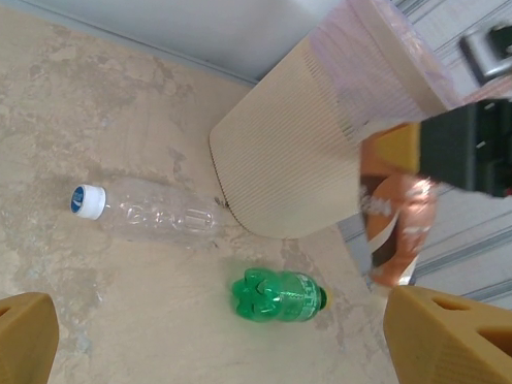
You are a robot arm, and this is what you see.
Input: Tell me the width of the white cap at (88, 200) in the real world. Give it in metres.
Output: ~0.031 m
Input: I want to know how far the beige bin at (363, 69) is from the white cap at (88, 200). Give it in metres.
Output: ~0.309 m
Input: what is distance of the white cap at (88, 200) to the camera
Give it in metres.
Output: ~0.365 m
